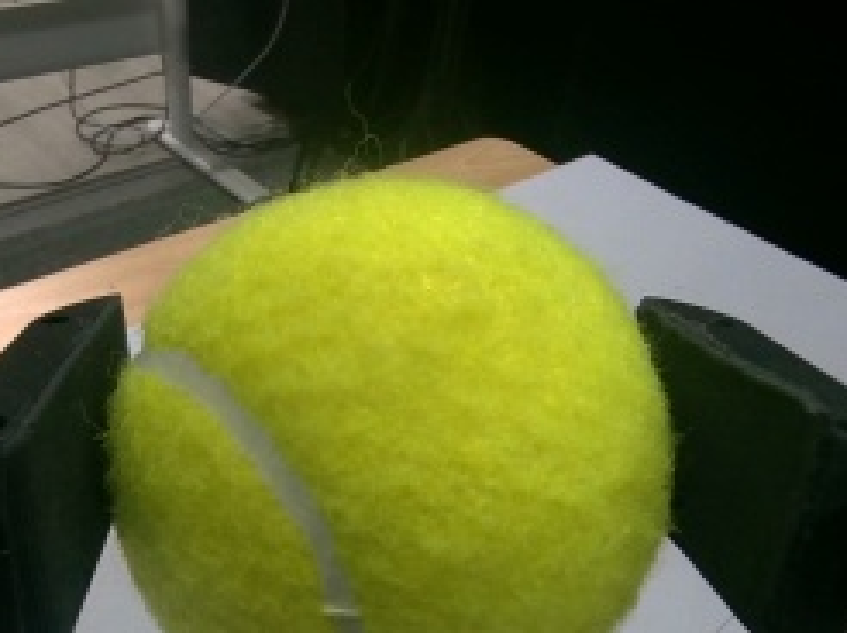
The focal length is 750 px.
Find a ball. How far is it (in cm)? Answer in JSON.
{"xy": [394, 459], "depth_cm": 7.5}
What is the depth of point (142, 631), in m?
0.277
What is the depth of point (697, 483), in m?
0.096
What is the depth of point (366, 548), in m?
0.077
